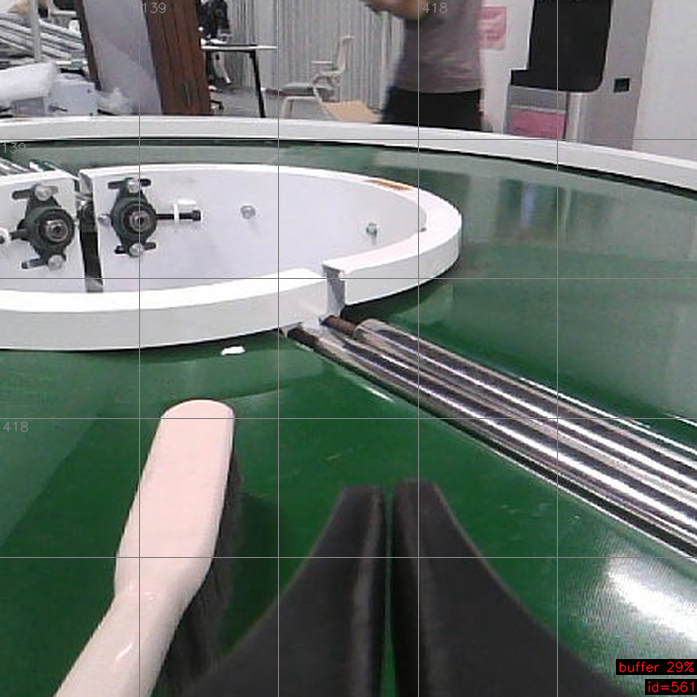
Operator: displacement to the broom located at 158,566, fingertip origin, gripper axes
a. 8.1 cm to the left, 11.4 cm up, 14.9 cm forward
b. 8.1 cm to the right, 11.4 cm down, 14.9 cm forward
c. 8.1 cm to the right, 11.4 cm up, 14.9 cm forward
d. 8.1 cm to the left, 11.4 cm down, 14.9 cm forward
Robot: d.
